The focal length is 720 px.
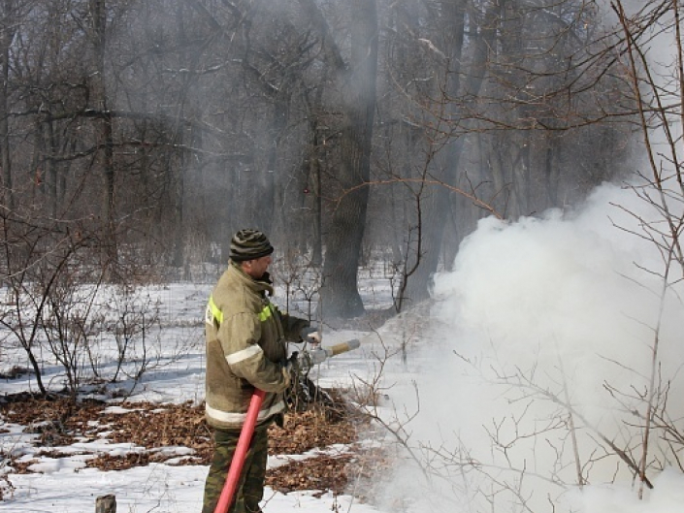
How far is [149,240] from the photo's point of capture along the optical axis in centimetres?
1592

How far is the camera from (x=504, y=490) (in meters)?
3.89

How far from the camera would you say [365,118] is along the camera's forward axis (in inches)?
469

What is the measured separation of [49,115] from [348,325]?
8087 mm

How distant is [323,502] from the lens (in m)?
4.58

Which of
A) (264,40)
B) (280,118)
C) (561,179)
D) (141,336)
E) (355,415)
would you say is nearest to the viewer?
(355,415)

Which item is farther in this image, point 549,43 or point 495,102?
point 549,43

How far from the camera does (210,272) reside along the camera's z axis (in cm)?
1882

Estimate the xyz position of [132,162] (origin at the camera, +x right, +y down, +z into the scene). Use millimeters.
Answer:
(-5019, -2254, 17037)

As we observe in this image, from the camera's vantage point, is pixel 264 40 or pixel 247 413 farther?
pixel 264 40

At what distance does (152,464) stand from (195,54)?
9167 millimetres

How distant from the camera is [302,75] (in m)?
16.3

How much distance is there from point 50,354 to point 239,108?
7711 mm

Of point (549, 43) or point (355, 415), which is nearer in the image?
point (355, 415)

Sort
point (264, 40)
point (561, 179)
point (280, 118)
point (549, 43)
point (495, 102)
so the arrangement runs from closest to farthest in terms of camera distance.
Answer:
point (495, 102) → point (549, 43) → point (264, 40) → point (280, 118) → point (561, 179)

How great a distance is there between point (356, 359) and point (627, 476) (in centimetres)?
579

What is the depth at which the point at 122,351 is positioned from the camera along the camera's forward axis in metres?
7.80

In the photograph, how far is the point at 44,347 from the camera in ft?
32.1

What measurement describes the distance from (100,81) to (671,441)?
15402mm

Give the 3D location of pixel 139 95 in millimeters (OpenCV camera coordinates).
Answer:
(-4543, -3608, 15955)

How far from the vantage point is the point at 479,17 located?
10695mm

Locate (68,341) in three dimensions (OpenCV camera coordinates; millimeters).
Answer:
(-3406, 1063, 8812)

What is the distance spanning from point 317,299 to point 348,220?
5.58 ft
